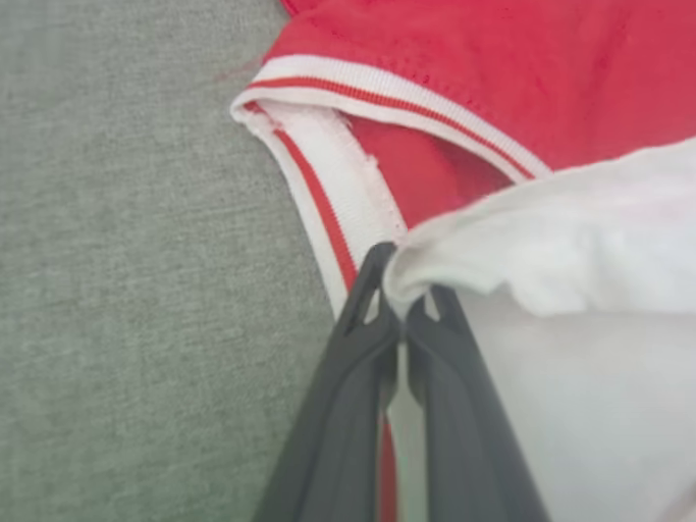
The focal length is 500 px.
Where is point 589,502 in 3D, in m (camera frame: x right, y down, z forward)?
(0.050, 0.050, 0.099)

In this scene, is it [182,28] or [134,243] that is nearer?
[134,243]

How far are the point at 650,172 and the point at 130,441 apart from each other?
135mm

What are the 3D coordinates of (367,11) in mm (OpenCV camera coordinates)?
(6, -76, 145)

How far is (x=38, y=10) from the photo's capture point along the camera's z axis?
6.26 inches

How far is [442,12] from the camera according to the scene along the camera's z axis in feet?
0.484

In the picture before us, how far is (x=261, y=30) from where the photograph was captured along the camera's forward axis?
155 millimetres

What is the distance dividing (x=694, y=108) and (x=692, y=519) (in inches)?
4.60

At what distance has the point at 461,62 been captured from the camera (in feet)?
0.455

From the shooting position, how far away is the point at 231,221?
12.8cm

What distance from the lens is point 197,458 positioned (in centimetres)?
10.9

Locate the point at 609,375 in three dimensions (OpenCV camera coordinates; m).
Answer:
(0.060, 0.027, 0.108)

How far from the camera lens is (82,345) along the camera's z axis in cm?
11.7

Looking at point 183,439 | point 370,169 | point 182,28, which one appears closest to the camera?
point 183,439

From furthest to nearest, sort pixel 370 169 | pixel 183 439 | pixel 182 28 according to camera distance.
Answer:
pixel 182 28 > pixel 370 169 > pixel 183 439

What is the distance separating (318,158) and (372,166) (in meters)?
0.014

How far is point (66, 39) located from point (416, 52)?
0.342 feet

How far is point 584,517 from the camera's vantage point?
0.323ft

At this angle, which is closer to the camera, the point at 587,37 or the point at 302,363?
the point at 302,363

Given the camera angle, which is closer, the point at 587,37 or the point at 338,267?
the point at 338,267

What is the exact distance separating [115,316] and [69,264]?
0.058 feet

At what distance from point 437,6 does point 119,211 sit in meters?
0.109

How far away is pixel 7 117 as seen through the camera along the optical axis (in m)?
0.141
